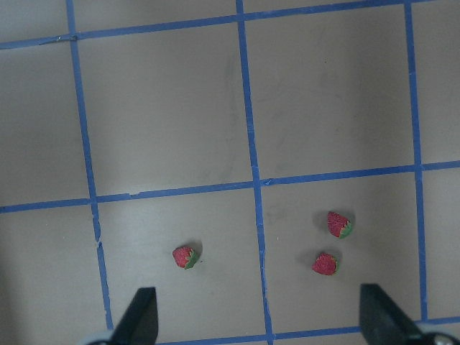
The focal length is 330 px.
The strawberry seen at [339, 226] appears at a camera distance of 46.6 centimeters.
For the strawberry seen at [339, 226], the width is 3.2 centimeters.
